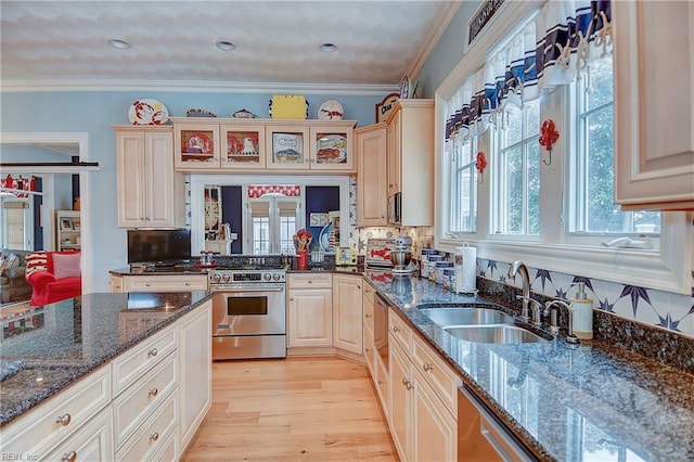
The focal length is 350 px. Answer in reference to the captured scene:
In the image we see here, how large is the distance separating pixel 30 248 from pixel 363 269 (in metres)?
7.37

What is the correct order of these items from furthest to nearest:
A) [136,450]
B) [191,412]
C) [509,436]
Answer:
1. [191,412]
2. [136,450]
3. [509,436]

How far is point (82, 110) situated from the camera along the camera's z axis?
4.04 metres

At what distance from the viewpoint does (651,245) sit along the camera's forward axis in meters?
1.12

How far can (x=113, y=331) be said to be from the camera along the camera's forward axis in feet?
4.83

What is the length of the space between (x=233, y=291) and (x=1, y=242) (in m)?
6.42

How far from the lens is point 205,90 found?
13.4ft

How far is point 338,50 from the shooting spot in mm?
3318

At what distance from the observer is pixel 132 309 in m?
1.85

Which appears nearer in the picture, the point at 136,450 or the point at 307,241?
the point at 136,450

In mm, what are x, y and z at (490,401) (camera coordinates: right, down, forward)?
(353, 420, 863)

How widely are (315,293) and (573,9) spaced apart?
299 cm

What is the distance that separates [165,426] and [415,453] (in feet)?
3.94

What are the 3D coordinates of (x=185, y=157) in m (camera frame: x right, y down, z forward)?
(-1.74, -0.79, 3.80)

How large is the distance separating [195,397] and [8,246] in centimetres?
741

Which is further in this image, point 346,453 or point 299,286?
point 299,286

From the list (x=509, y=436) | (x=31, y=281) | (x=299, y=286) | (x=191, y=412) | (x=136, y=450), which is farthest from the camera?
(x=31, y=281)

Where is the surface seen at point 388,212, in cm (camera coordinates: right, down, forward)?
(42, -19, 355)

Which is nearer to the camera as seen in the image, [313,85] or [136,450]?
[136,450]

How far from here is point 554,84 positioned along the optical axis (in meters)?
1.45

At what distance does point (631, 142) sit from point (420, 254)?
266cm

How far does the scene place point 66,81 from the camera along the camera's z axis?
13.0 feet

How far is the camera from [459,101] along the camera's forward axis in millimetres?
2609
